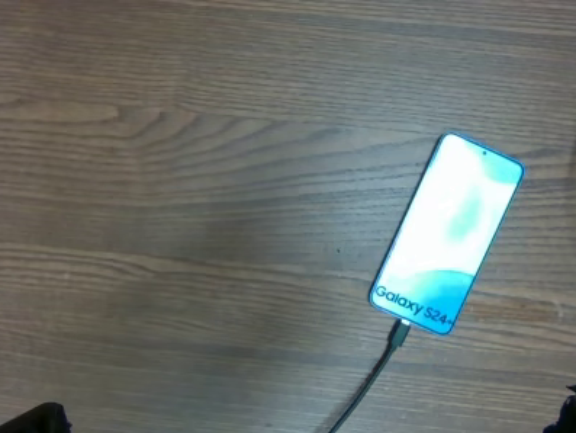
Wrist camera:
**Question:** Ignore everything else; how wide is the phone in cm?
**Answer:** 7.4 cm.

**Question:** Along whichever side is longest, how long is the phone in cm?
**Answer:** 15.7 cm.

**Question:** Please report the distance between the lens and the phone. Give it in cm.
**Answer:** 39.0 cm.

